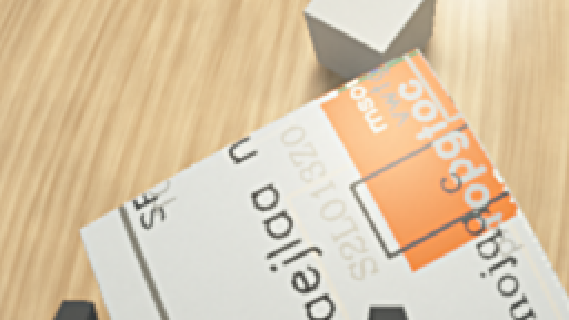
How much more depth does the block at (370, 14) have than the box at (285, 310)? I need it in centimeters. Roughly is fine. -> Approximately 5 centimetres
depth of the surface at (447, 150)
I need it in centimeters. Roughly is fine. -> Approximately 18 centimetres
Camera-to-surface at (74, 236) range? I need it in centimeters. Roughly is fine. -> Approximately 27 centimetres
